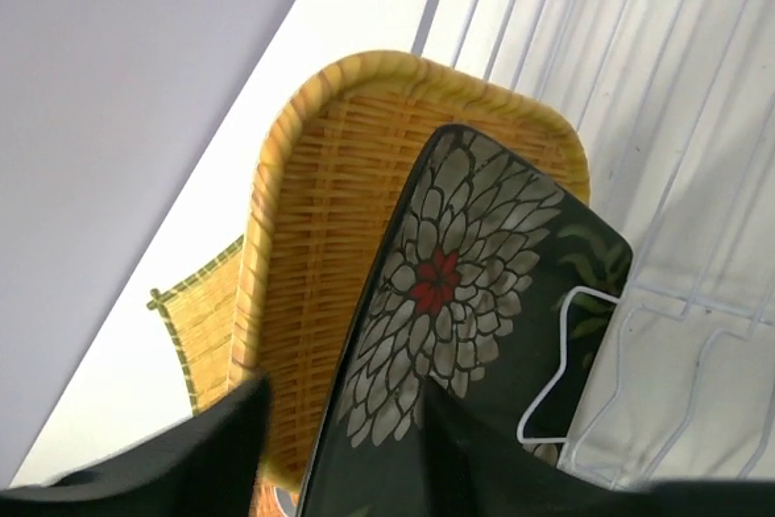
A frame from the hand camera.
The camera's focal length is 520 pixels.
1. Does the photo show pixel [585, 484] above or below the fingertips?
below
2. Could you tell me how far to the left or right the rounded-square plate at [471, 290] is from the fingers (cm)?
5.0 cm right
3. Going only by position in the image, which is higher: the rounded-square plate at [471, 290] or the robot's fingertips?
the rounded-square plate at [471, 290]
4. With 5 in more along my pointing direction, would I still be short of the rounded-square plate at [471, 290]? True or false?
false
